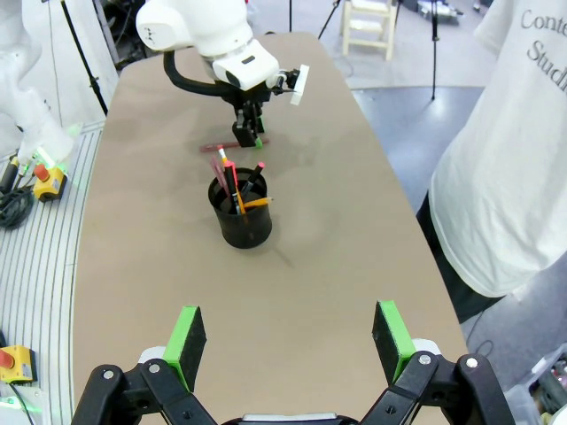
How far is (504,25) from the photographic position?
38.8 cm

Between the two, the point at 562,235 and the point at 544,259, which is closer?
the point at 562,235

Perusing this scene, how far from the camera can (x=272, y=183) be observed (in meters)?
0.569

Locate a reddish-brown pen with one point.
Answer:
[214, 148]

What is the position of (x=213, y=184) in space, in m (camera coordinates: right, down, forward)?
(-0.100, -0.051, 0.453)

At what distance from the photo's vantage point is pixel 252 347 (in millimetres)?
420

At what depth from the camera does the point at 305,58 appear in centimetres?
79.5

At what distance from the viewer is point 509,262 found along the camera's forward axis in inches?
18.97

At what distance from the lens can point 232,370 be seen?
402 mm

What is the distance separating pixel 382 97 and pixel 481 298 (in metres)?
1.946

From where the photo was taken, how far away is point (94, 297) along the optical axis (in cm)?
46.0

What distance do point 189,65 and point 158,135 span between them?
0.943 ft

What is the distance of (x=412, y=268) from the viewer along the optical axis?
472 mm

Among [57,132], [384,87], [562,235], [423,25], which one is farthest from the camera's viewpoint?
[423,25]

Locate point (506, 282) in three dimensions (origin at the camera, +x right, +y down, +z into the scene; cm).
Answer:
(43.6, 12.0, 51.7)

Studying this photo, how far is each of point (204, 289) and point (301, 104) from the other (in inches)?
17.83

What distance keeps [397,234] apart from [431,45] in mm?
3129

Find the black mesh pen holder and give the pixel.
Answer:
(244, 229)

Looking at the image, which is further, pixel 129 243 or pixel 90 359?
pixel 129 243
